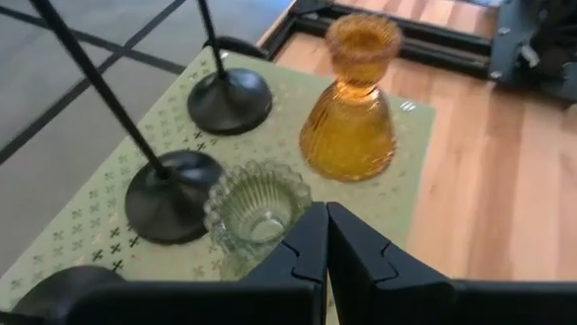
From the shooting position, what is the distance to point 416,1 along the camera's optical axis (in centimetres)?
57.6

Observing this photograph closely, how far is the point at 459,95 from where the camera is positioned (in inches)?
17.68

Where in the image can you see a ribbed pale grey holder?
(256, 211)

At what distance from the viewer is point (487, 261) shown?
321 mm

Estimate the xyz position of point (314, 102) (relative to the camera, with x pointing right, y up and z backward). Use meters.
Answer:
(0.021, 0.050, -0.266)

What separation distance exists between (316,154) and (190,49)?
195.2 centimetres

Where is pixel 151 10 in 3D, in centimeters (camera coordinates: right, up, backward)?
(-93.9, 104.1, -220.1)

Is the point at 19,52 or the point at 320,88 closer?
the point at 320,88

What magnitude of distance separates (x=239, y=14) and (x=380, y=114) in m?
2.168

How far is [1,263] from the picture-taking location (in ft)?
4.175

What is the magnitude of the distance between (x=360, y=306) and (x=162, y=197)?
161 millimetres

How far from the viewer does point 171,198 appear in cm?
19.7

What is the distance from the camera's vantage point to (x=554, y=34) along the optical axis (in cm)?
38.2

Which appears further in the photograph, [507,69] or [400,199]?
[507,69]

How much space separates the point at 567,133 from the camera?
1.320 feet

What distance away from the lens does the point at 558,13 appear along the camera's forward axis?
0.361 m

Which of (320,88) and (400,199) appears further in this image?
(320,88)

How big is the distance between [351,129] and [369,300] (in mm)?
155
